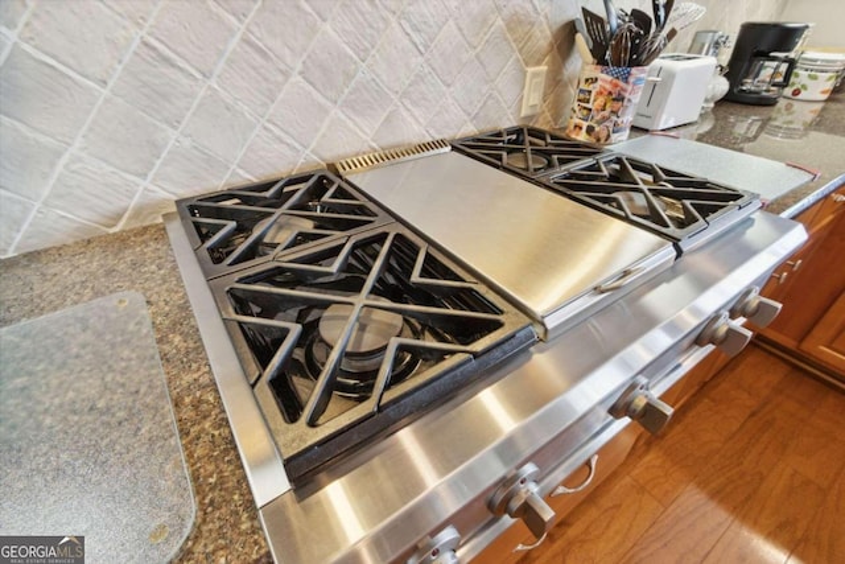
- closer to camera (the cast iron burner grate at (361, 337) vs the coffee maker): The cast iron burner grate.
- the range control knob at (523, 501) measured length: 0.07 m.
- the range control knob at (523, 501) distance to camera: 0.52 m.
- width of the coffee maker in scene: 0.18 m.
- the utensil holder distance to camera: 0.95 m.
- the range control knob at (523, 501) breadth: 0.05 m.
- estimated width of the cast iron burner grate at (361, 337): 0.32 m.
- width of the toaster in scene: 0.16 m.
